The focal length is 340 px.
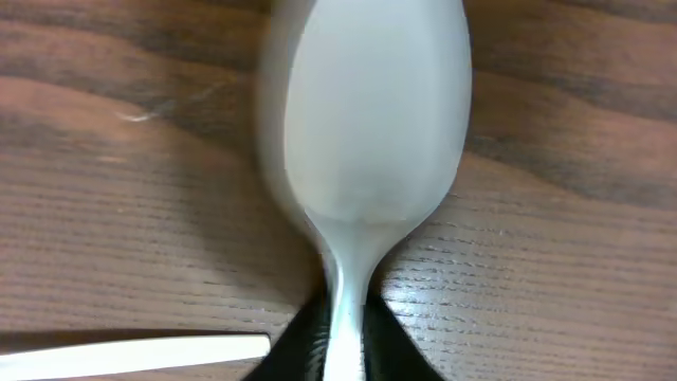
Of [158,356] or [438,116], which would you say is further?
[158,356]

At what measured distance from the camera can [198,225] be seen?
0.087 m

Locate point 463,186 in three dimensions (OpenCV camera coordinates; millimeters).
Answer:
(29, -1, 81)

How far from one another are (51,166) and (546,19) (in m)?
0.113

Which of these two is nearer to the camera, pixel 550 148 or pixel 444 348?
pixel 550 148

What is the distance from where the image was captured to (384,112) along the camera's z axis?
2.90 inches

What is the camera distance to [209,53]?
0.070 m

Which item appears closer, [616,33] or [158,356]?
[616,33]

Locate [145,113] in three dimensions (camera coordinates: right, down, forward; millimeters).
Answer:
(-43, -17, 75)

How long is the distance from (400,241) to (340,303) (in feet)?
0.076

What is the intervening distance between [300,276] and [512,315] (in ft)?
0.201

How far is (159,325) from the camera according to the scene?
0.101 m

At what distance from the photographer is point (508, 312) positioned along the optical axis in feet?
0.318

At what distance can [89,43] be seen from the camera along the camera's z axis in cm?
6.9

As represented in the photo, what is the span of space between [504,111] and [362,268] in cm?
4.9

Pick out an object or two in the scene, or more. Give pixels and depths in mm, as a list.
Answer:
- table (550,265): 90 mm

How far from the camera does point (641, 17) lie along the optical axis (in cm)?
6.6

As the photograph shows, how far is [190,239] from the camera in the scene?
0.290 ft
